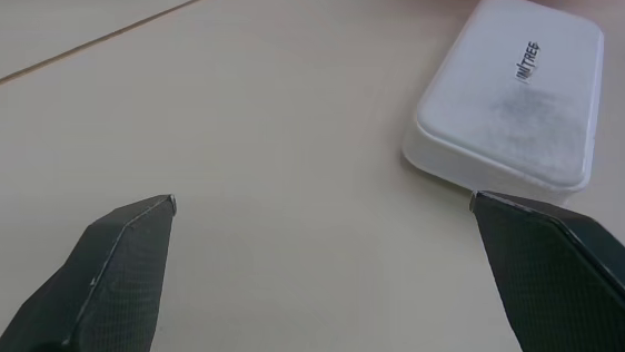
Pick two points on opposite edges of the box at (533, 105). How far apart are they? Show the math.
Actual span ≈ 8.0 cm
Endpoints: (434, 76), (596, 124)
Span in the image = √((596 - 434)² + (124 - 76)²) = 169 px
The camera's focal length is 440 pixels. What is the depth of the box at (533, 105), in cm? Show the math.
Depth = focal length × actual span / span in the image = 440 × 8.0 / 169 = 20.8 cm
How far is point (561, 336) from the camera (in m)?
0.070
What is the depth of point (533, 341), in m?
0.077
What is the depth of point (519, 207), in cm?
8.3
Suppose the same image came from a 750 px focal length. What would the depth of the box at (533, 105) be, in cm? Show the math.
Depth = focal length × actual span / span in the image = 750 × 8.0 / 169 = 35.5 cm
